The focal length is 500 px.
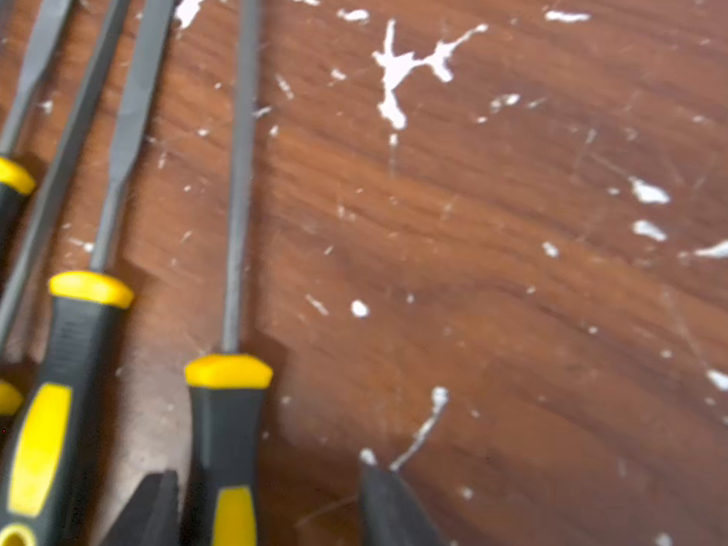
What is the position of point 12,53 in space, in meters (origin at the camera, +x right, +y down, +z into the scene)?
(-0.097, -0.057, 0.115)

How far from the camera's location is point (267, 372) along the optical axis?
0.11 m

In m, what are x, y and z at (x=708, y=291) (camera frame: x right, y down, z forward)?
(0.069, 0.002, 0.128)

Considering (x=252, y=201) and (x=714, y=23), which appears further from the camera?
(x=714, y=23)

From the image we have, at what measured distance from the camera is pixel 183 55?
0.395ft

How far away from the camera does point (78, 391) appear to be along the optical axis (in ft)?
0.31

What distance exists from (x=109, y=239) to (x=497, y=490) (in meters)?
0.10

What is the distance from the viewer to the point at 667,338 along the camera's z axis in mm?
125

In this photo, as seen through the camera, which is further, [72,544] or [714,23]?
[714,23]

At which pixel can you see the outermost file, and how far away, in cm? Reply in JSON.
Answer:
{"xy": [226, 465], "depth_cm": 9.6}

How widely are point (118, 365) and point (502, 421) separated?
0.08 m

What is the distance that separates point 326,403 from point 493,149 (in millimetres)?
67

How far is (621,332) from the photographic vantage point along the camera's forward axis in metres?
0.12

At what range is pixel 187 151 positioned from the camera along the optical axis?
4.61 inches

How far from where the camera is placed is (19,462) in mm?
88

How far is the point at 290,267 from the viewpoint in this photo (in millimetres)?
116

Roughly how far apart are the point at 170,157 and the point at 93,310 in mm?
41
